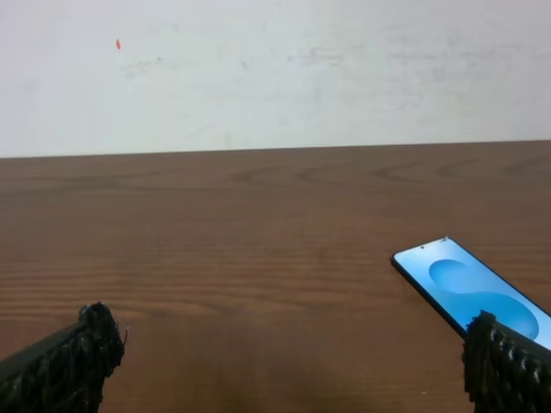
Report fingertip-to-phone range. That's about 11.1in.
